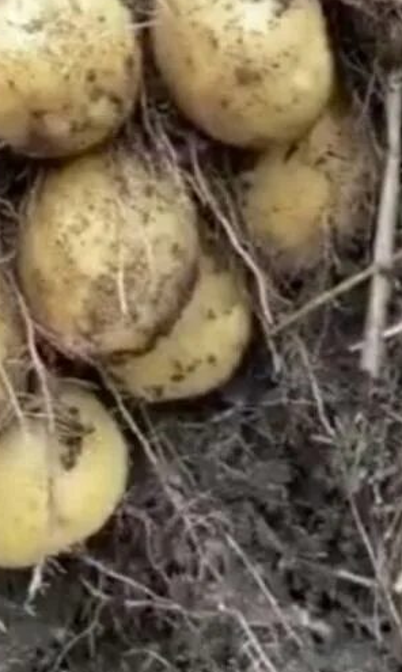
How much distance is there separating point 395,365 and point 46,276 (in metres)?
0.16

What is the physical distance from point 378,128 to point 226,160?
0.07m

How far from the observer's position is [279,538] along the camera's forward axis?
88 centimetres

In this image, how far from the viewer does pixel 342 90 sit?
2.76 ft

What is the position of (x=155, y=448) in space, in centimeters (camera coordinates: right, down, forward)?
(-2, 5, 86)

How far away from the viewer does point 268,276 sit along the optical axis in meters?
0.84

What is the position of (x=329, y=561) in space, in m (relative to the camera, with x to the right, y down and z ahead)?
(0.06, 0.10, 0.88)

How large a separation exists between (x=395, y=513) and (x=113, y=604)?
134 mm

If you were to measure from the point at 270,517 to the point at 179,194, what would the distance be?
0.17m

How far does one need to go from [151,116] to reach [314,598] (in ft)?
0.76

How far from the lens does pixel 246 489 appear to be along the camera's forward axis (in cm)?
87

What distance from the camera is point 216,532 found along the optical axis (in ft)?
2.81

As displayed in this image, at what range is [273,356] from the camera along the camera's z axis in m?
0.85

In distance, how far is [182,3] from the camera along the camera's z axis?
2.54ft

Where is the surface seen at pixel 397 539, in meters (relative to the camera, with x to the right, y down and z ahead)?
(0.08, 0.09, 0.84)

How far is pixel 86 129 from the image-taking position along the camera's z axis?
2.49ft

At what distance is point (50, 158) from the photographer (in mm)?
780

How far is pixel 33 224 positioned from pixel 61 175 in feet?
0.08
